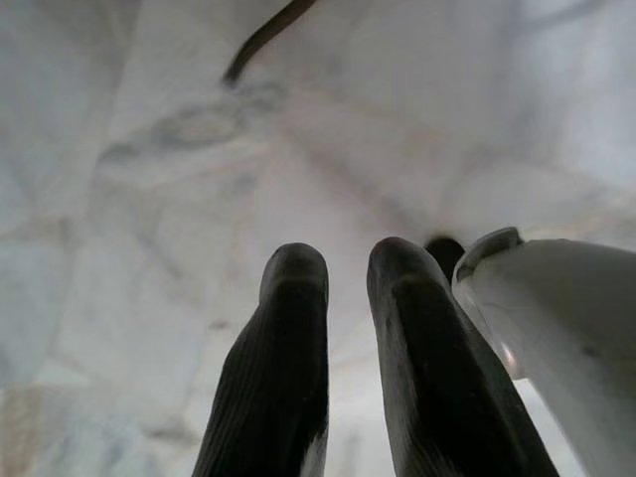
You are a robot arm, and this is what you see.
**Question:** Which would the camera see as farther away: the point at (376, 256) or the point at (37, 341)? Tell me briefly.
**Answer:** The point at (37, 341) is deeper.

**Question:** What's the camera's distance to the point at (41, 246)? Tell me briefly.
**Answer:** About 85.2 centimeters.

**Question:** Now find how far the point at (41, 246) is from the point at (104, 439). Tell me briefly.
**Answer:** About 42.2 centimeters apart.

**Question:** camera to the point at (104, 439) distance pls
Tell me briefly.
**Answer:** Approximately 82.7 centimeters.

